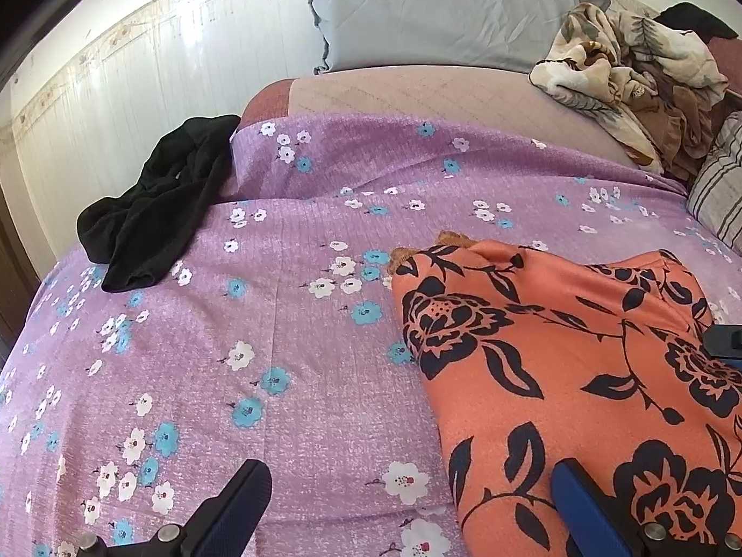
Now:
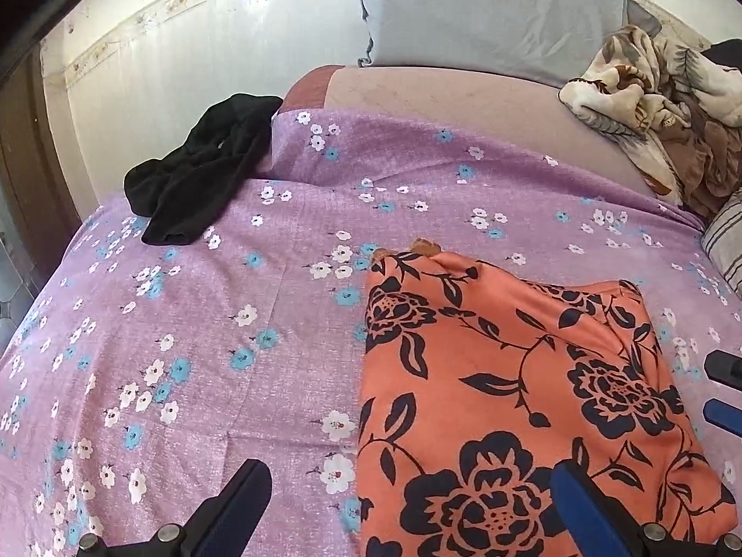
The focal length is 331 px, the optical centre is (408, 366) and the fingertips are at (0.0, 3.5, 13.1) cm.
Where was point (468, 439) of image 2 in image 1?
[618, 463]
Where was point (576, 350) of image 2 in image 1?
[657, 331]
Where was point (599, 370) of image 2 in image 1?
[686, 348]
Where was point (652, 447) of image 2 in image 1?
out of view
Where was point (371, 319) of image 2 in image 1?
[419, 333]
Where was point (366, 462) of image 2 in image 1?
[489, 528]
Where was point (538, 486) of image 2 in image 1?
[695, 492]
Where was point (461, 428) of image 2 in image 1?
[605, 451]
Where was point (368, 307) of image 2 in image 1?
[408, 319]
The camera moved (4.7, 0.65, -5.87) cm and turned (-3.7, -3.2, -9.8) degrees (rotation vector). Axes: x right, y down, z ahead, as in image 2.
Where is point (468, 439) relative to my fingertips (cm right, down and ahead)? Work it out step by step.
Match in image 1: (618, 463)
Lens distortion: too large to triangulate
Depth ≈ 15.6 cm
Right of the camera = (x − centre x) × depth / focal length = (468 − 408) × 15.6 / 331 = 2.8 cm
Down from the camera = (y − centre y) × depth / focal length = (439 − 366) × 15.6 / 331 = 3.4 cm
Offset = (right, down, depth) − fingertips = (2.8, 3.4, 15.6) − (0.0, 3.5, 13.1) = (2.8, -0.1, 2.5) cm
Between the fingers? no
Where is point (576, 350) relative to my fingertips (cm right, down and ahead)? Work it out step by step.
Match in image 1: (657, 331)
Lens distortion: too large to triangulate
Depth ≈ 20.7 cm
Right of the camera ≈ 11.6 cm
Down from the camera ≈ -1.2 cm
Offset = (right, down, depth) − fingertips = (11.6, -1.2, 20.7) − (0.0, 3.5, 13.1) = (11.6, -4.7, 7.6) cm
Between the fingers? no
